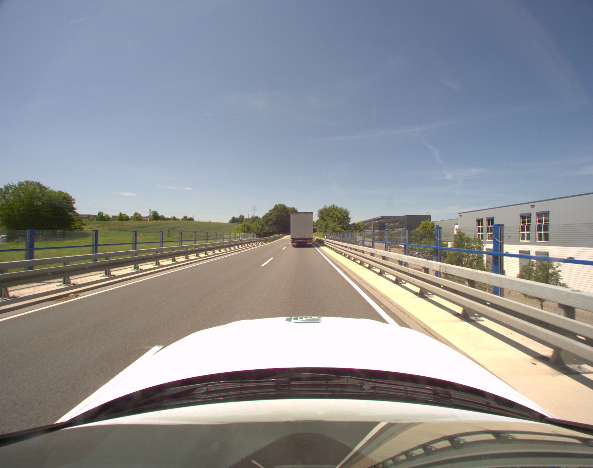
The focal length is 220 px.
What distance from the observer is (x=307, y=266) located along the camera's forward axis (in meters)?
10.1

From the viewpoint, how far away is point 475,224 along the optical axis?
55.0m

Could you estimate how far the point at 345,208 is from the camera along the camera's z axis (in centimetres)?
5823

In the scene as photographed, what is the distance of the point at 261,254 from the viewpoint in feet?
57.2

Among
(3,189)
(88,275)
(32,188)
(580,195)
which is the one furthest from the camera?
(32,188)

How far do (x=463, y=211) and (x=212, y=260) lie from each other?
66.9 m

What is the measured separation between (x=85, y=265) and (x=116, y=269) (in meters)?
2.33

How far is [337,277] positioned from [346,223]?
48.5m

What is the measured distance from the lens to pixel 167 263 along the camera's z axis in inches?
434

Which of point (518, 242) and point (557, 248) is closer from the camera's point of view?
point (557, 248)

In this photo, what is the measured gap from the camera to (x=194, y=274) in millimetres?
8382

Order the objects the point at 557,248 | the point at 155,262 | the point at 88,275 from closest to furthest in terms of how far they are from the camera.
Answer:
the point at 88,275
the point at 155,262
the point at 557,248

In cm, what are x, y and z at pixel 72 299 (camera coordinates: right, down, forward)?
(-552, 159, 537)

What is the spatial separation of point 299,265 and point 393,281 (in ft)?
16.3

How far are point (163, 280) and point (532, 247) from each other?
58.0m

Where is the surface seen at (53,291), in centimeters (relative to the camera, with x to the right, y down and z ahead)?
(-636, 149, 570)

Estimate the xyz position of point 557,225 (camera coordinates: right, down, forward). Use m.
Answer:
(42.76, -1.15, 36.97)

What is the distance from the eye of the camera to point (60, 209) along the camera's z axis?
68.3 metres

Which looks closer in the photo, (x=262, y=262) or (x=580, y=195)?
(x=262, y=262)

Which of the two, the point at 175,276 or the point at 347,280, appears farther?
the point at 175,276

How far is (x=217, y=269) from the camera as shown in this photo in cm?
961

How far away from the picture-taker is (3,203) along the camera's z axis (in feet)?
200

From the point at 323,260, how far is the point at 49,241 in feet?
282
